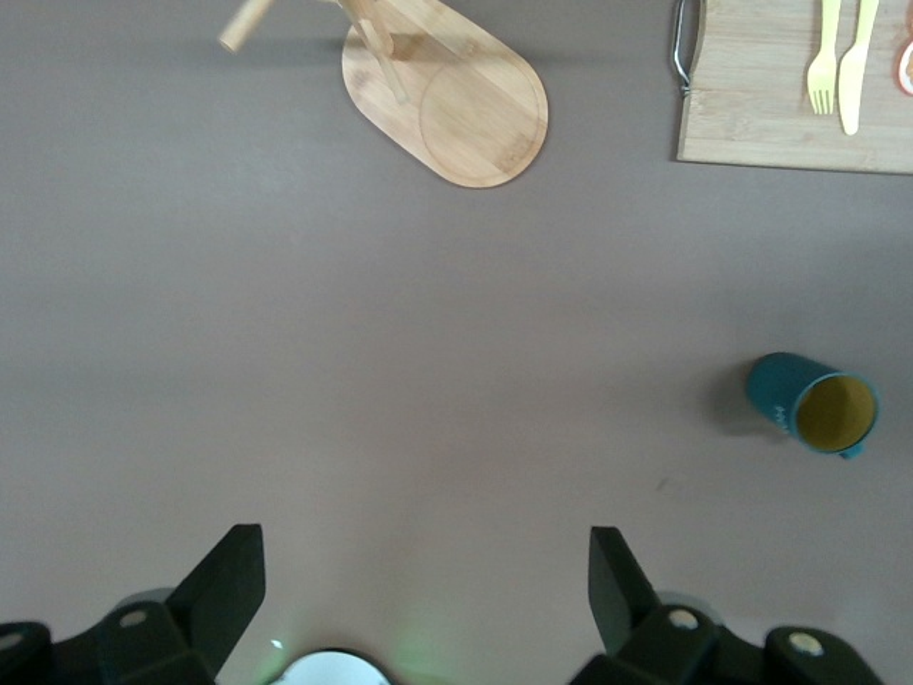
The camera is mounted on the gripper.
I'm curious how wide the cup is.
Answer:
Around 81 mm across.
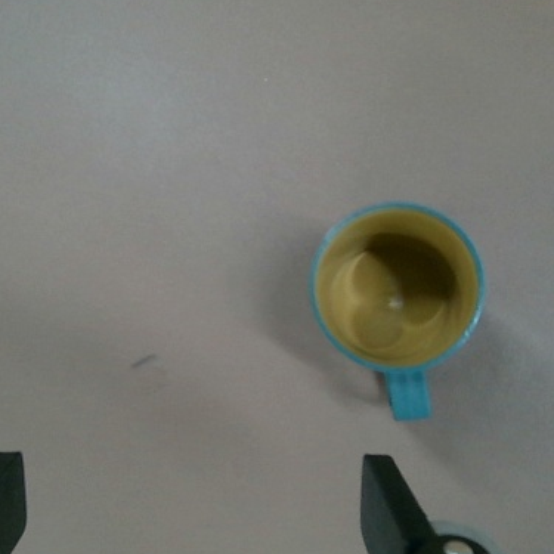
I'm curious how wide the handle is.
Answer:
Around 19 mm across.
